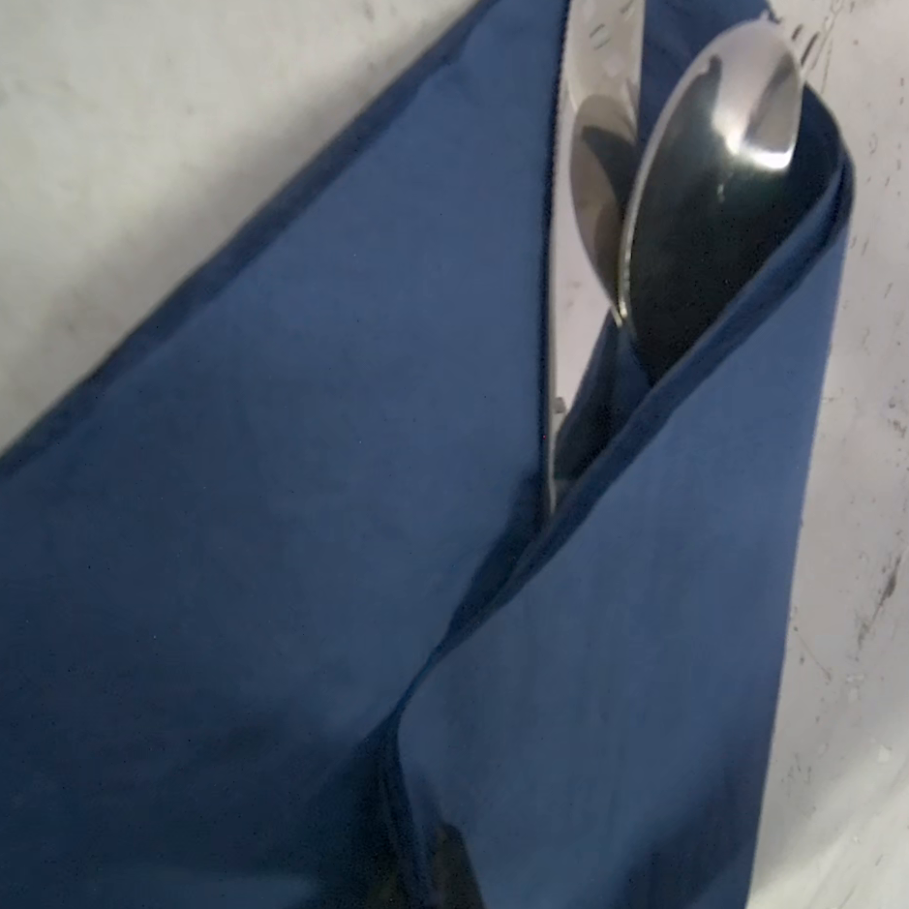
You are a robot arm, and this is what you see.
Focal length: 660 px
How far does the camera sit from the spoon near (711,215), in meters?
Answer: I'd say 0.107 meters.
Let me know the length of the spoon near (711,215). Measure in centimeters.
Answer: Around 5.4 centimeters long.
